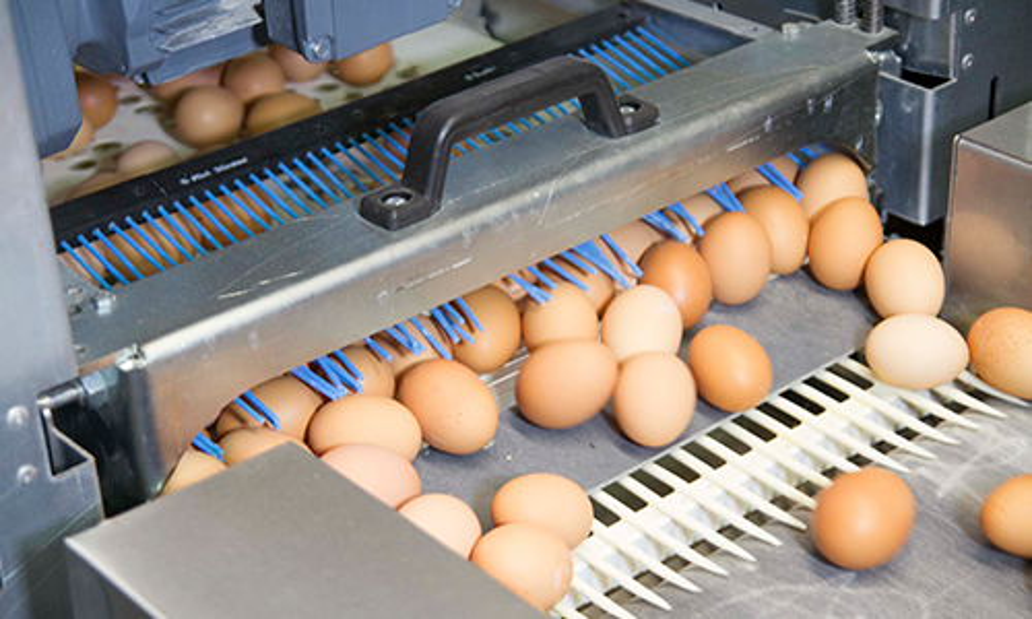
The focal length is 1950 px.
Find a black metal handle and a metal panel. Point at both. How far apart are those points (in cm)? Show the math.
Black metal handle: pixel (490, 116), depth ≈ 95.2 cm
Metal panel: pixel (469, 230), depth ≈ 96.0 cm
Offset across the image ≈ 5.6 cm
Depth offset = 96.0 − 95.2 = 0.8 cm
Straight-line distance = √(offset across the image² + depth offset²) = √(5.6² + 0.8²) = 5.7 cm
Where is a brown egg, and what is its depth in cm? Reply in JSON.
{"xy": [366, 426], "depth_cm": 97.2}
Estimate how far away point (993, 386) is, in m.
1.048
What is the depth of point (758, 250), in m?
1.093
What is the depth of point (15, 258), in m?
0.797
